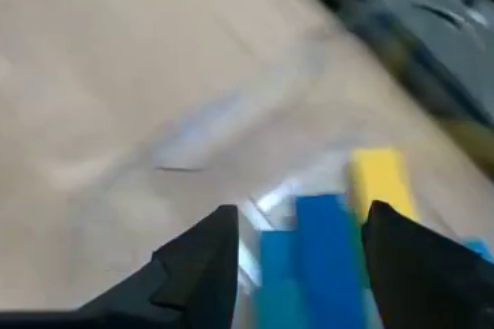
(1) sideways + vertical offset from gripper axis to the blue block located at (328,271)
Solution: right: 1.8 cm, down: 6.6 cm
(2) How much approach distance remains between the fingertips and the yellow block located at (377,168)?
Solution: 11.4 cm
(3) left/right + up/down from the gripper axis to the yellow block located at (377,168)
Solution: right: 4.8 cm, down: 3.5 cm
